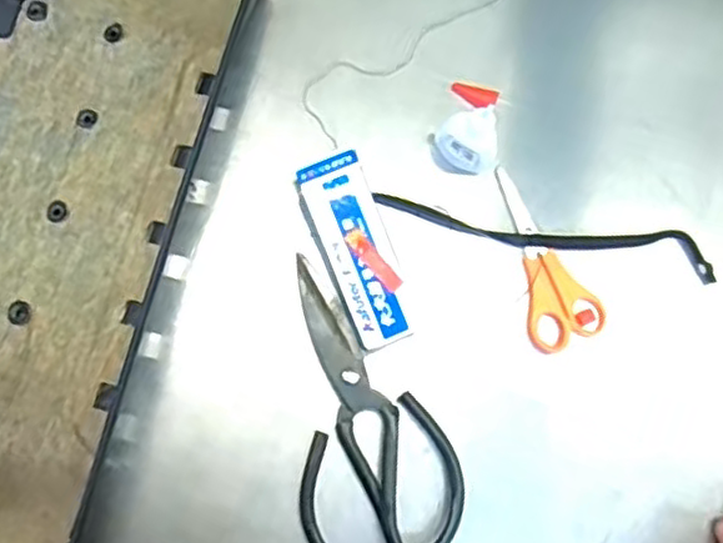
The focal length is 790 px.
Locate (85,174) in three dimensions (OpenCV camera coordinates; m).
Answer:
(-0.165, -0.058, 0.467)

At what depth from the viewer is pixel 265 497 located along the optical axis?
48.1 cm

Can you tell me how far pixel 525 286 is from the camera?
520mm

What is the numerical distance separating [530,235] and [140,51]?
274 millimetres

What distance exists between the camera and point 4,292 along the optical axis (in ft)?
1.488

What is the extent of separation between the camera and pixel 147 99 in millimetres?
474

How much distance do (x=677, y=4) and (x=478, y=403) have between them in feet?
1.056

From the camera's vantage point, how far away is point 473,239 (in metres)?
0.523

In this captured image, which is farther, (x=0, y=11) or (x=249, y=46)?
(x=249, y=46)

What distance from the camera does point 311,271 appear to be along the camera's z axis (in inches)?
19.84

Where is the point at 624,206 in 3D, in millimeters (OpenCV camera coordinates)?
(180, -45, 545)

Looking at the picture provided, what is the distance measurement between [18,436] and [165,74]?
22.8 cm

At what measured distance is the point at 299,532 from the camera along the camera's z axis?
1.574ft

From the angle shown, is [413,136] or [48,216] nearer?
[48,216]

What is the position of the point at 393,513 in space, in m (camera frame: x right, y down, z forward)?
(0.020, 0.147, 0.483)

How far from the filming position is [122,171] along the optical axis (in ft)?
1.528

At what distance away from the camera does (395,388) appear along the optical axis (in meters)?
0.503

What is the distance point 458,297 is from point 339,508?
153 millimetres

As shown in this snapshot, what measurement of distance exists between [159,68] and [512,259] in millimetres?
256

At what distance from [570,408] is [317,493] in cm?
17.0

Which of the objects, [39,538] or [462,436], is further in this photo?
[462,436]
